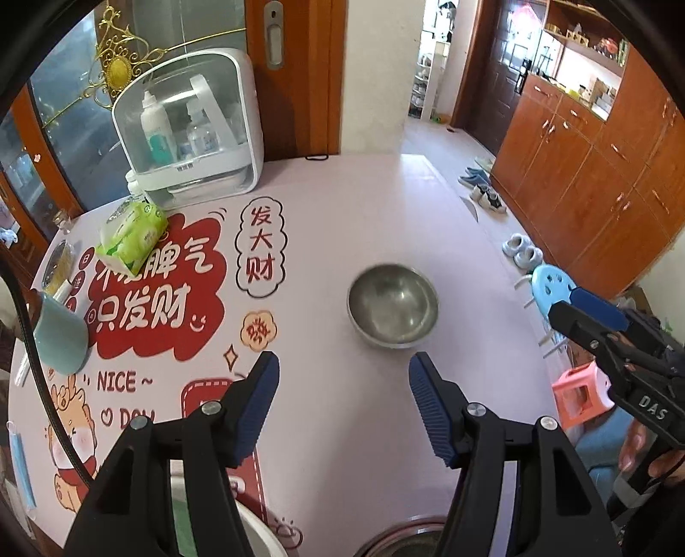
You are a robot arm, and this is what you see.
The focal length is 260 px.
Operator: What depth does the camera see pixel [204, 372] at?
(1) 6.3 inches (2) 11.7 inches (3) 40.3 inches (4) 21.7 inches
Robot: 2
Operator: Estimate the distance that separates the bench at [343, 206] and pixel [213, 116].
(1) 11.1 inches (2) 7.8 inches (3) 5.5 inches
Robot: 1
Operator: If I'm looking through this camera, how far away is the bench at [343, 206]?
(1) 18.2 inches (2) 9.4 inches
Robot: 1
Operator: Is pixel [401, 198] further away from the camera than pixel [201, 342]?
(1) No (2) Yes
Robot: 2
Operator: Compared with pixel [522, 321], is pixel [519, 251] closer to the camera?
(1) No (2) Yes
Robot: 1
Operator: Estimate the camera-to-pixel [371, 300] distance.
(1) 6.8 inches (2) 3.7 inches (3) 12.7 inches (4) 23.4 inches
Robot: 3
